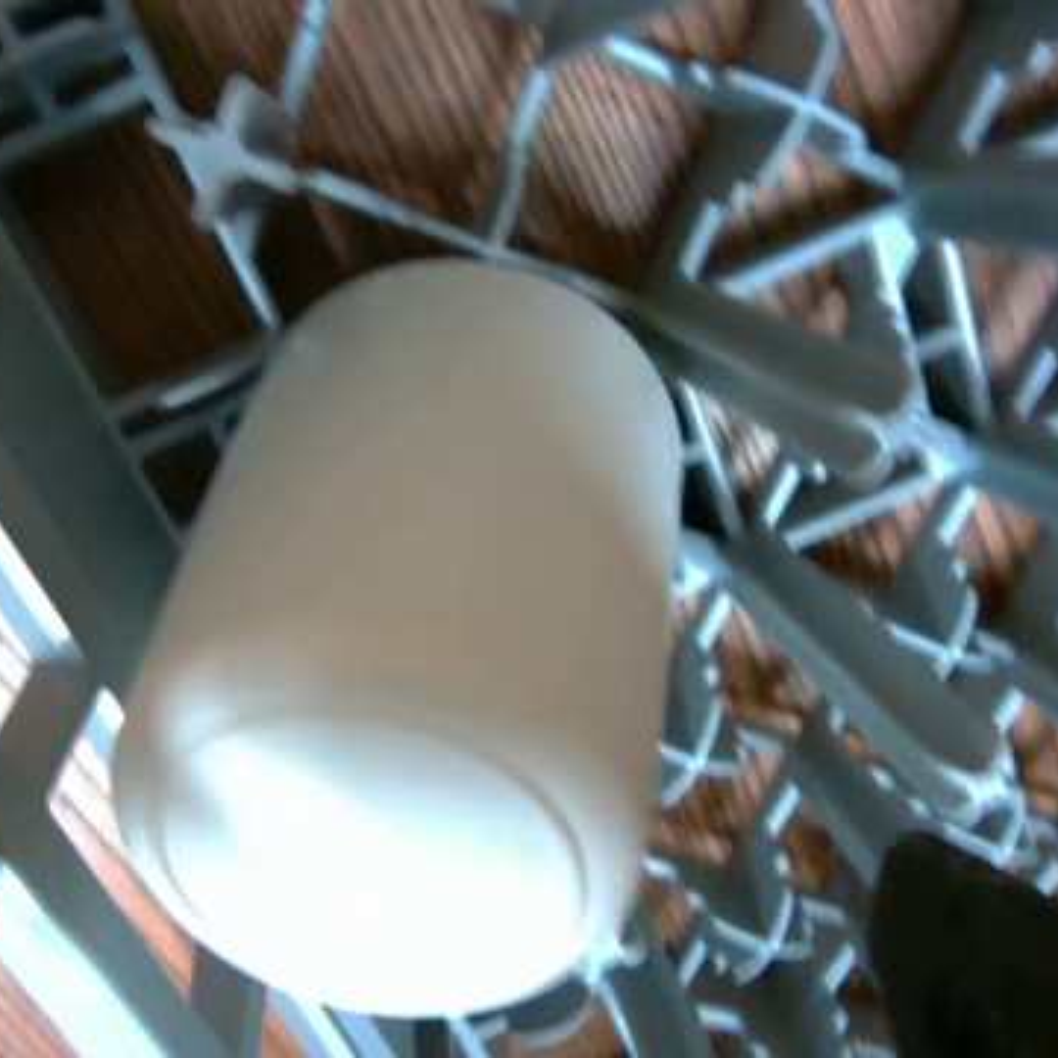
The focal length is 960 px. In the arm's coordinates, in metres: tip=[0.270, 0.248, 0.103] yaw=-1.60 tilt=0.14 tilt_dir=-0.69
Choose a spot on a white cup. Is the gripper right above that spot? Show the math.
White cup: pixel (412, 633)
Going straight down, the gripper lands at: (419, 870)
Offset right in the picture ≈ -0.001 m
Offset up in the picture ≈ 0.025 m
Picture right, in the arm's axes = (cos(yaw), sin(yaw)) = (cos(-1.60), sin(-1.60)) = (-0.029, -1.000)
Picture up, in the arm's axes = (-sin(yaw), cos(yaw)) = (1.000, -0.029)
Move = offset right × picture right + offset up × picture up = -0.001 × (-0.029, -1.000) + 0.025 × (1.000, -0.029) = (0.025, 0.000) m
Goal = tip + move = (0.270, 0.248) + (0.025, 0.000) = (0.295, 0.248) m
Distance to move = √(0.025² + 0.000²) = 0.025 m
Lined up (within 0.02 m)? 0.025 ≥ 0.02, so no
